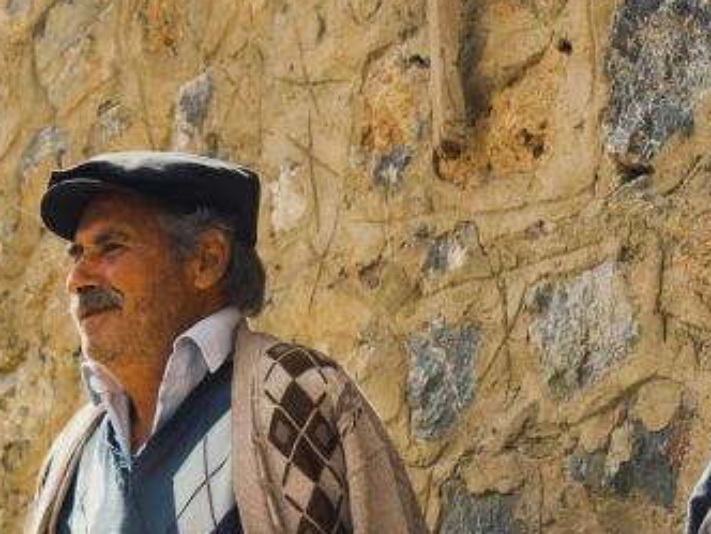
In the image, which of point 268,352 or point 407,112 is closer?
point 268,352

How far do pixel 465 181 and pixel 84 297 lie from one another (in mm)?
817

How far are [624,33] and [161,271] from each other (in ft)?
2.94

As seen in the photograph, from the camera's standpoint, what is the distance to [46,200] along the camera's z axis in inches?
133

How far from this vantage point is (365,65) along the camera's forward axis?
4.09 metres

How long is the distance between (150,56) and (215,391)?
1.50 m

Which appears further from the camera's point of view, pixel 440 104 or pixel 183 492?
pixel 440 104

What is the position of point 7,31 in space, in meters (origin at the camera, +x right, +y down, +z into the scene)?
(-0.83, -0.56, 5.00)

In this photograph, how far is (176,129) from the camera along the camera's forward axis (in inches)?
178

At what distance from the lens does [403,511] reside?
10.2ft

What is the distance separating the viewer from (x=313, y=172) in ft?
13.7

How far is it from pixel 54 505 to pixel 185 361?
1.16ft

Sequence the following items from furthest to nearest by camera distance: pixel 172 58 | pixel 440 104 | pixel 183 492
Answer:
pixel 172 58 → pixel 440 104 → pixel 183 492

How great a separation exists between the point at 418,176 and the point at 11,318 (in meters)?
1.34

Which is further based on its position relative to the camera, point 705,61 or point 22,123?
point 22,123

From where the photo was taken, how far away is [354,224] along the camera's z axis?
4.07m

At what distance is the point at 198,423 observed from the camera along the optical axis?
10.7 feet

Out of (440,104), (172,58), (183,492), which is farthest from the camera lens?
(172,58)

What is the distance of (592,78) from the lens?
3652 millimetres

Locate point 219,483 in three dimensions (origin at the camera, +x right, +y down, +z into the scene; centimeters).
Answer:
(-20, 32, 315)

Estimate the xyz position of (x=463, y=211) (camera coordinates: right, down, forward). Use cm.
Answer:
(20, -10, 385)

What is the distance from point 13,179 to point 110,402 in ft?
5.44

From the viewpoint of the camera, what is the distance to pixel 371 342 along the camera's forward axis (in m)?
4.00
